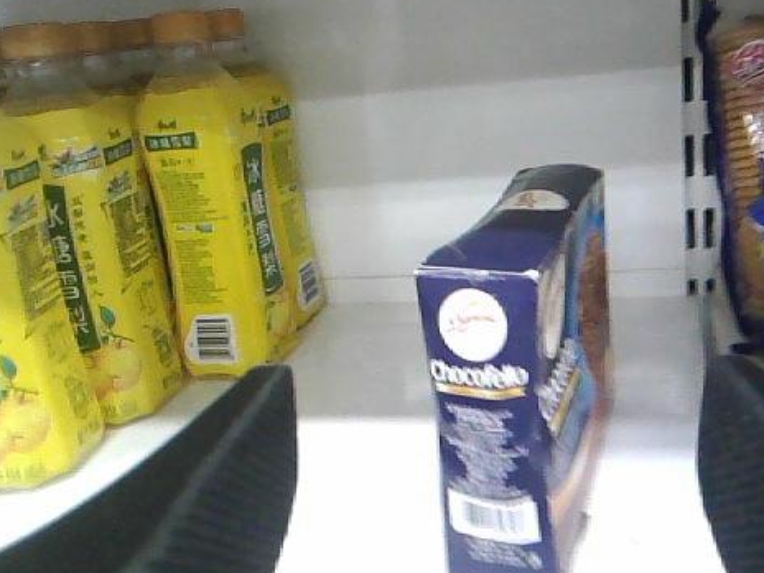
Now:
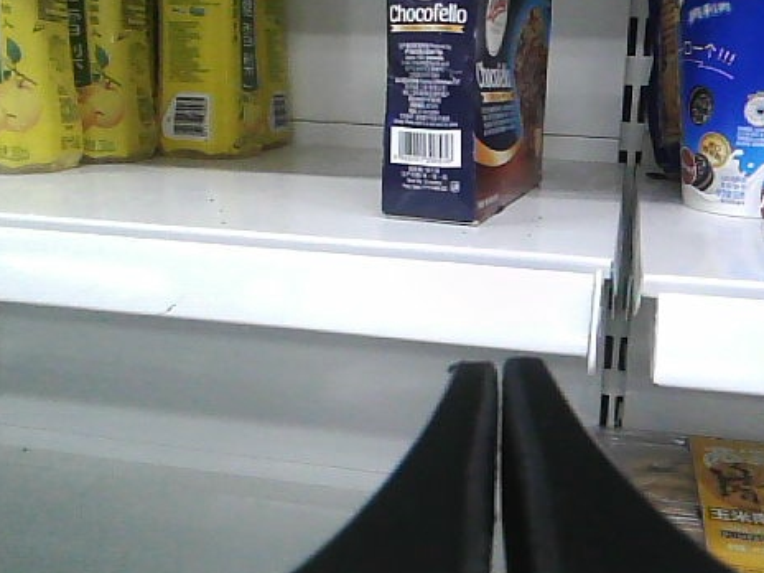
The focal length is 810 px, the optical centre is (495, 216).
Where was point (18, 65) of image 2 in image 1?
[16, 379]
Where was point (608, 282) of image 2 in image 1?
out of view
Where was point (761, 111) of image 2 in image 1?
out of view
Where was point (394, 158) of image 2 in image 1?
[457, 527]
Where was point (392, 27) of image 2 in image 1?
[437, 385]
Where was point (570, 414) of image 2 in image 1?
on the gripper
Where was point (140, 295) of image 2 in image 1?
out of view
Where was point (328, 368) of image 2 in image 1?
hidden
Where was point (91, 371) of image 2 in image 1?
hidden
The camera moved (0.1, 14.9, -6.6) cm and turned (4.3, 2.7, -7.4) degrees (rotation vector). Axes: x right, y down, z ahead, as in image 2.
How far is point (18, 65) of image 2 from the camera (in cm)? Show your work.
Match in image 1: (16, 379)
Lens distortion: small
Corrected for the turn = (16, 379) rotated by (-4.3, -2.7, 7.4) degrees = (-67, 380)
Shift in y = 380 - 65 = 315 px
Pixels from centre = 380 - 216 = 164 px
Depth = (focal length · move down - pixels from centre · move ahead) / shift = (810 · 14.9 - 164 · (-6.6)) / 315 = (12069 - (-1082.4)) / 315 = 13151.4 / 315 = 41.8 cm
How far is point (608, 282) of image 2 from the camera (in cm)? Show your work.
Match in image 1: out of view, so can't triangulate
Estimated depth ≈ 28.8 cm
